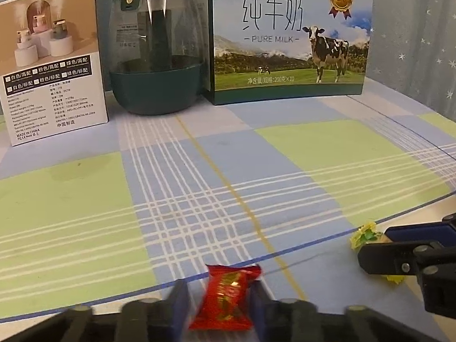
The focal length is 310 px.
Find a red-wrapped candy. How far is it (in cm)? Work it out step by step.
Pixel: (224, 298)
Edges: (219, 331), (230, 267)
Size in pixels = √((230 - 219)² + (331 - 267)²) = 65 px
Actual size ≈ 3.3 cm
Depth = focal length × actual size / size in pixels = 310 × 3.3 / 65 = 15.7 cm
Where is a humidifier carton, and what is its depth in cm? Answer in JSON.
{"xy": [47, 69], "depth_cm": 29.4}
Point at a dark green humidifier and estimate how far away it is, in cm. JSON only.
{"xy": [157, 57], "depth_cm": 33.7}
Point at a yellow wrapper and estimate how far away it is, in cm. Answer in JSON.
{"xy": [365, 235], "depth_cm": 18.3}
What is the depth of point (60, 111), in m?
0.329
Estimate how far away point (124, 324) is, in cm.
8.3
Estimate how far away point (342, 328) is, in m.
0.089
